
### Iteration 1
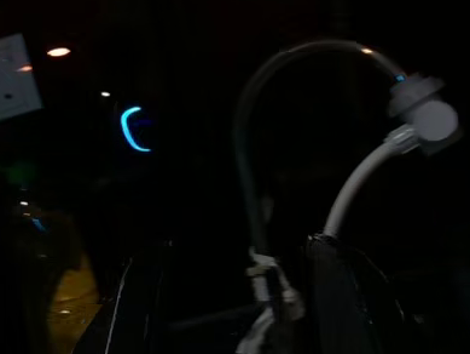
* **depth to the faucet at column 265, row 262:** 0.462 m

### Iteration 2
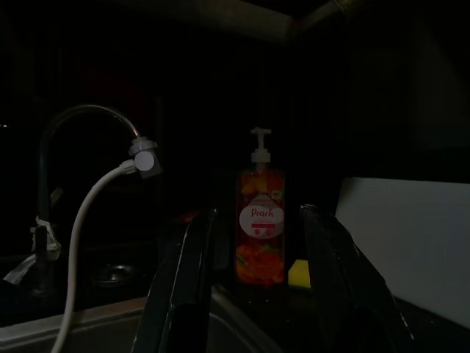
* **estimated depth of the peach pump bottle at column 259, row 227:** 0.506 m
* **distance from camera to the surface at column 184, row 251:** 0.079 m
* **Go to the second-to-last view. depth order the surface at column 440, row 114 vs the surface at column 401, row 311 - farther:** The surface at column 440, row 114

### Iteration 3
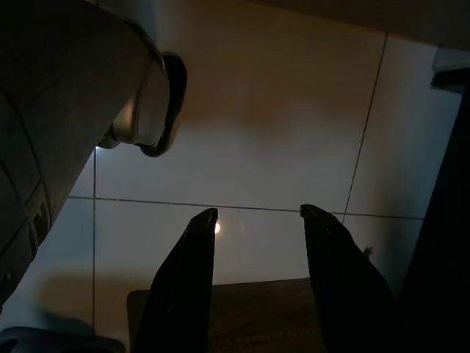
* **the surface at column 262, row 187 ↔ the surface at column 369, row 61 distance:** 0.331 m
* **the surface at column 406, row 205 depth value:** 0.704 m
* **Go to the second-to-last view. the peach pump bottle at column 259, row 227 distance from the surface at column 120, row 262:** 0.270 m
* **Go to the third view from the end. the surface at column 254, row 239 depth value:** 0.464 m

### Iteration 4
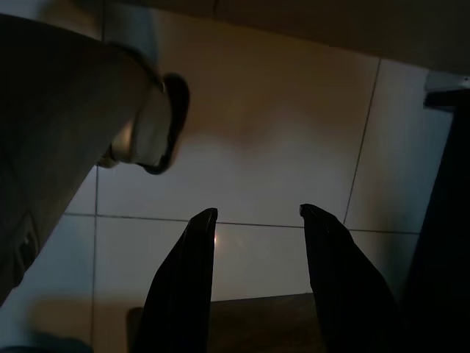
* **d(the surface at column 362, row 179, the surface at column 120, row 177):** 0.518 m
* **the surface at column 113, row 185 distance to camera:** 0.580 m
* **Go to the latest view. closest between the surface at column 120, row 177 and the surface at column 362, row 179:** The surface at column 120, row 177
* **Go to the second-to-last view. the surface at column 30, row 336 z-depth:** 0.637 m
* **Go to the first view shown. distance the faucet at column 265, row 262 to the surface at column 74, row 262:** 0.184 m
